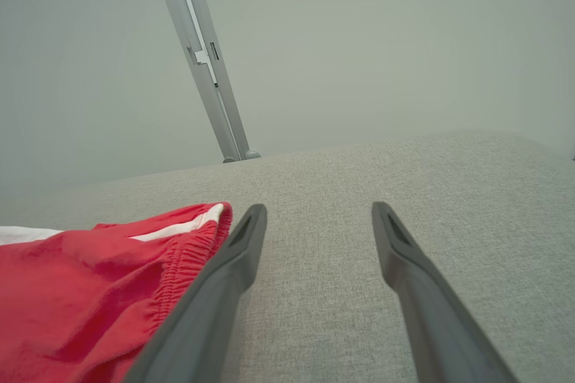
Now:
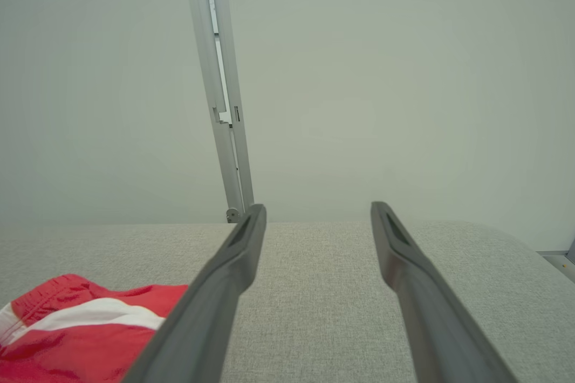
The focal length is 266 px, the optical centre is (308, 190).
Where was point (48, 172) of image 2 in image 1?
[33, 147]
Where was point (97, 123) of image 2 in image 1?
[70, 84]
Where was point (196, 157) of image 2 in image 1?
[181, 108]
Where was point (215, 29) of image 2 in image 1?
out of view
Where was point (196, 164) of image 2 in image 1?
[182, 115]
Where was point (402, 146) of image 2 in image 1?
[397, 65]
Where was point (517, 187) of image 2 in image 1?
[520, 97]
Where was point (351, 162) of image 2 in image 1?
[345, 90]
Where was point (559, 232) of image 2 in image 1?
[564, 141]
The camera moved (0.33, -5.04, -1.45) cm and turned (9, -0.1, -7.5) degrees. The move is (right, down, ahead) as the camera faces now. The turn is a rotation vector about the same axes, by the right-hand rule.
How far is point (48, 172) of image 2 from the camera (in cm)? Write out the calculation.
Match in image 1: (33, 147)
Lens distortion: too large to triangulate
Estimated depth ≈ 69.7 cm
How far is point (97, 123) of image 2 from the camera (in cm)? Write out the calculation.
Match in image 1: (70, 84)
Lens distortion: too large to triangulate
Estimated depth ≈ 63.8 cm
